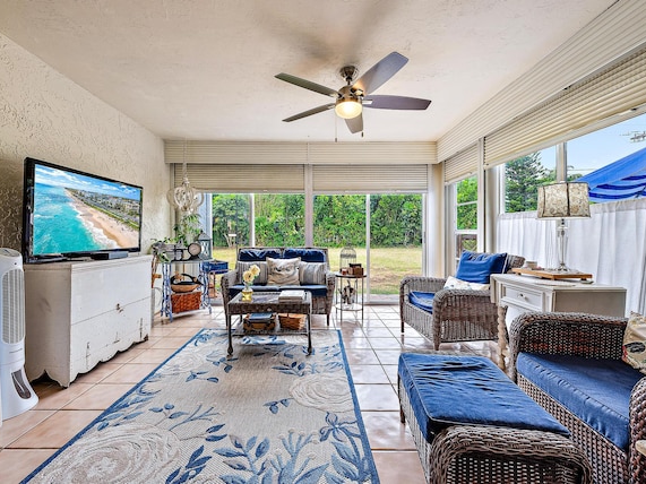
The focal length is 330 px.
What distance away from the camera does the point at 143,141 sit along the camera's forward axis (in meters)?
4.22

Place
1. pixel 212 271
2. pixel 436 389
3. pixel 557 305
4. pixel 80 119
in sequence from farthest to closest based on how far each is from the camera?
pixel 212 271, pixel 80 119, pixel 557 305, pixel 436 389

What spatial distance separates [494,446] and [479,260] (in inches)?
93.2

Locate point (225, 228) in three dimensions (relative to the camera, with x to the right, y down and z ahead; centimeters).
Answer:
(-157, -21, 525)

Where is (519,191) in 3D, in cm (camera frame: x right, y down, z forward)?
(200, -51, 349)

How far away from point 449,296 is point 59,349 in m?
3.03

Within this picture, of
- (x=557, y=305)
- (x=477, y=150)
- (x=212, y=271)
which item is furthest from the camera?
(x=212, y=271)

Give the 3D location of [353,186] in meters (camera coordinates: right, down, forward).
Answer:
(0.47, -0.88, 5.23)

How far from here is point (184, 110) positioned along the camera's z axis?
145 inches

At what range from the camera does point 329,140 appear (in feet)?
16.3

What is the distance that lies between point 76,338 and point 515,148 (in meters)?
4.19

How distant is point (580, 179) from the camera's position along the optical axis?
8.81ft

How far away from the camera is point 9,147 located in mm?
2333

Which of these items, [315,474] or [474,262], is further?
[474,262]

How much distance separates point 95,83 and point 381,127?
10.5ft

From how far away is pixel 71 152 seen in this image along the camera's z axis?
2947mm

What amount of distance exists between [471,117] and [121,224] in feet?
13.4

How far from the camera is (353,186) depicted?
5.23 m

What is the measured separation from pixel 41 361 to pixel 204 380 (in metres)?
1.16

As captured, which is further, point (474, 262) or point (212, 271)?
point (212, 271)

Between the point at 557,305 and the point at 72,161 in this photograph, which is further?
the point at 72,161

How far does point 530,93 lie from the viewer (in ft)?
9.67

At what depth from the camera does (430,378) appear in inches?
60.9
